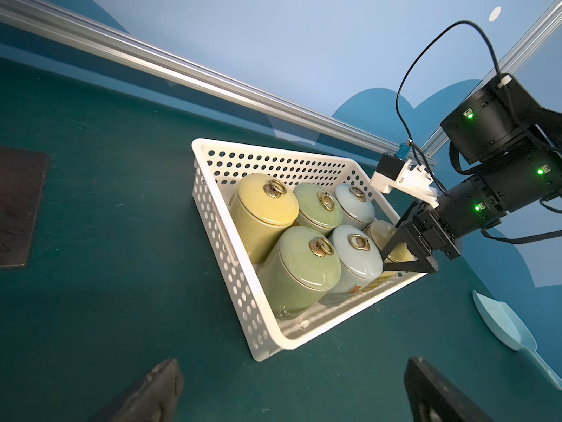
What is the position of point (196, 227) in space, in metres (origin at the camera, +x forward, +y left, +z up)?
(0.311, 0.108, -0.022)

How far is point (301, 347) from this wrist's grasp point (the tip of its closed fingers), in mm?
204

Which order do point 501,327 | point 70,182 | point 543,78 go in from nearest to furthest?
1. point 70,182
2. point 501,327
3. point 543,78

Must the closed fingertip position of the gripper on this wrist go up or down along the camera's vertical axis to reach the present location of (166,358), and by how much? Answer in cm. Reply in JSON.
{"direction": "down", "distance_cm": 6.8}

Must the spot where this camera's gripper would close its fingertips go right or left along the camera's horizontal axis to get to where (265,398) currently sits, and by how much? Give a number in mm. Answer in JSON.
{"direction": "left", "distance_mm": 20}

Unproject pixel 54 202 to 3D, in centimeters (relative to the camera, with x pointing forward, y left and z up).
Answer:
(25.9, 23.3, 0.8)

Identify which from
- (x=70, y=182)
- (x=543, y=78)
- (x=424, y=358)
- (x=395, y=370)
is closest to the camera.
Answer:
(x=70, y=182)

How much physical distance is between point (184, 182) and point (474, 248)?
772mm

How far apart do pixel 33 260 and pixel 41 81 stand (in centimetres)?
27.6

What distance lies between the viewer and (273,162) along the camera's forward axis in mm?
384

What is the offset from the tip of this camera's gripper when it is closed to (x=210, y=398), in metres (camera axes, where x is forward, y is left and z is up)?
(0.114, 0.068, -0.101)

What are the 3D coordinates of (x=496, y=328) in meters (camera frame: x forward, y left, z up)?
(0.456, -0.456, -0.230)

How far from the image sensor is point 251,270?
0.688ft

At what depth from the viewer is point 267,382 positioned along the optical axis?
23.2 centimetres

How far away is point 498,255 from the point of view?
0.596 metres

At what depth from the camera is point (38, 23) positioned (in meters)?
0.322

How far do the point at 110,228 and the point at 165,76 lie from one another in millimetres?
240

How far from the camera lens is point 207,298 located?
0.260m

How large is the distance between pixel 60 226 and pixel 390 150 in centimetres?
70.5

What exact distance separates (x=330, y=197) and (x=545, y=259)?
2.016 feet

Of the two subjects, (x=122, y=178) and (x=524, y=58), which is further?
(x=524, y=58)

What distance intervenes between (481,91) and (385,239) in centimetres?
18.4

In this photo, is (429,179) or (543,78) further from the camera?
(543,78)

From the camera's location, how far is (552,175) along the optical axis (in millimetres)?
209

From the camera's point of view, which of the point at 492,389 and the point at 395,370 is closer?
the point at 395,370

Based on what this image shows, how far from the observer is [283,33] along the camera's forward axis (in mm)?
444

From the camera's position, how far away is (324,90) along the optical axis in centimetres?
54.0
